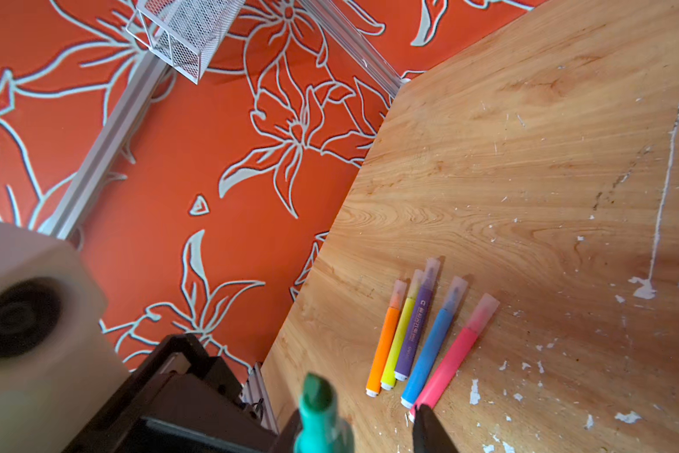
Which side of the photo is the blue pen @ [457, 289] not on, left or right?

left

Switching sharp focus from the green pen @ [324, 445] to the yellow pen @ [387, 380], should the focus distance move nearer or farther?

farther

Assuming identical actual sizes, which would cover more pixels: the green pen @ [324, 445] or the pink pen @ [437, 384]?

the green pen

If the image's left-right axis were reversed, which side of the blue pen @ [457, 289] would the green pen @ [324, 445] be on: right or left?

right

